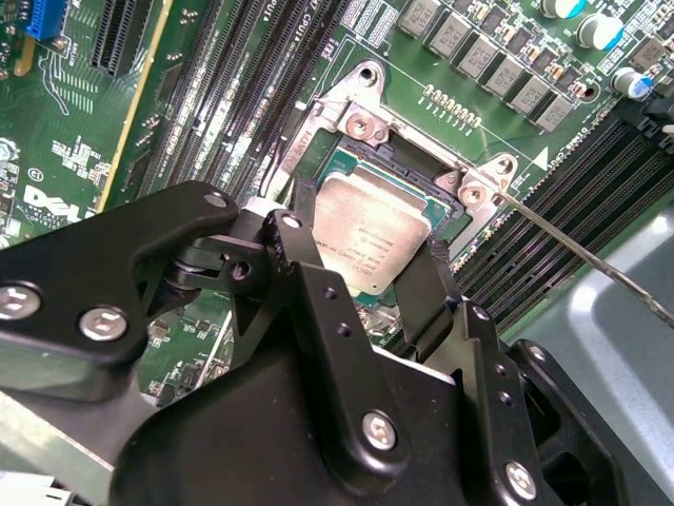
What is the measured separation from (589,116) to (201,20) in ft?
0.401

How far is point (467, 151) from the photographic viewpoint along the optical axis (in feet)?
0.456

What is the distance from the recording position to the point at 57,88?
0.422 ft

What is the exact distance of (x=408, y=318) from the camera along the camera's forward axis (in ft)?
0.454

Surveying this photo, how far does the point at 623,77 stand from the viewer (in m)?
0.123

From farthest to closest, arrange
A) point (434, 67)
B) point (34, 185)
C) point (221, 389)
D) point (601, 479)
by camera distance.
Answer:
point (34, 185)
point (434, 67)
point (601, 479)
point (221, 389)

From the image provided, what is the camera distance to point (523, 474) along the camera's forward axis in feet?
0.229

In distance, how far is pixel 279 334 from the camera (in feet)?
0.305

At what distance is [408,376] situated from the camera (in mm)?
87

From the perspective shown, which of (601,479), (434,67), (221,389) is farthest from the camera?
(434,67)

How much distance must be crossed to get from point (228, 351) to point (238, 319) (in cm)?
9.7

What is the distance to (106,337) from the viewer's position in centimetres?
6.0

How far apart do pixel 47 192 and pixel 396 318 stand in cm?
14.3

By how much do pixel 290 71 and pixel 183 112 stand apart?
36 mm

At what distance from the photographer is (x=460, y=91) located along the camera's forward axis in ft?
0.420

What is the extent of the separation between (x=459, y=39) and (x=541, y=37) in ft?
0.086

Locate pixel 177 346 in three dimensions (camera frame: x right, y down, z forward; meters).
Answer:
(-0.074, 0.045, 0.195)

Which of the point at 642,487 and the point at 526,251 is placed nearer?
the point at 642,487

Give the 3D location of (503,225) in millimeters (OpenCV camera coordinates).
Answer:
(62, -10, 154)

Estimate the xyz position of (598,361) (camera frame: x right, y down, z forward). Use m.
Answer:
(0.097, 0.041, 0.152)

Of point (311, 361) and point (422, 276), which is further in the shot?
point (422, 276)

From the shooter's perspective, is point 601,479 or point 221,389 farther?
point 601,479

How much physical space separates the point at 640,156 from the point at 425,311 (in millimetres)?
89
